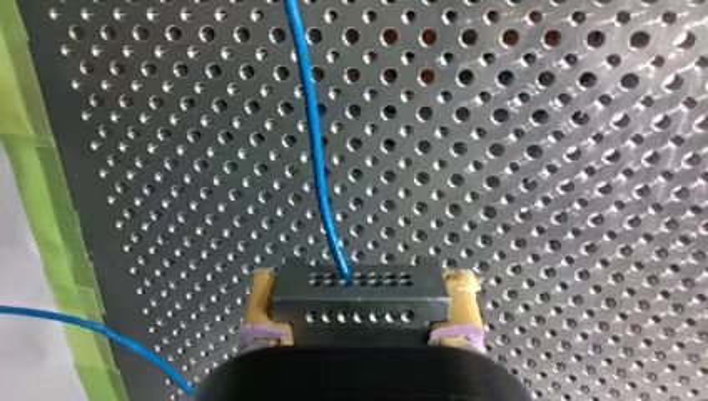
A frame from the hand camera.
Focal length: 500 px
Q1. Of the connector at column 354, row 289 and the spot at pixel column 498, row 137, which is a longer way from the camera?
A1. the spot at pixel column 498, row 137

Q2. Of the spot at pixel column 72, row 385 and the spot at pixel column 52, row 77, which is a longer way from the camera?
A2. the spot at pixel column 72, row 385

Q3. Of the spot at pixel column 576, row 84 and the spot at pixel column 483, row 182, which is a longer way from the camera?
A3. the spot at pixel column 483, row 182

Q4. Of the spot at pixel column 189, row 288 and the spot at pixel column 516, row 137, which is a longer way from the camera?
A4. the spot at pixel column 189, row 288

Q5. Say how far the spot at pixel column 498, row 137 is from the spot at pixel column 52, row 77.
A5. 25.9 centimetres

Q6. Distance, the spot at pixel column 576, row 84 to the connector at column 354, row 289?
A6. 19.4 centimetres

